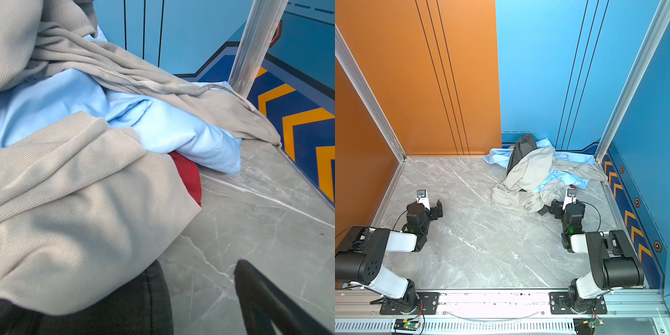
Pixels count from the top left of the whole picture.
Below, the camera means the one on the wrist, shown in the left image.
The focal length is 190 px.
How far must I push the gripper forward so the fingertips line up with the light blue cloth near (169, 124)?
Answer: 4.3 inches
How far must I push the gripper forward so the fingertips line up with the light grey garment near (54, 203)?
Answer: 0.8 inches
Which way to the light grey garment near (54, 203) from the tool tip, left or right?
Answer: left
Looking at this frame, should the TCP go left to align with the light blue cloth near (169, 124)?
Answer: no
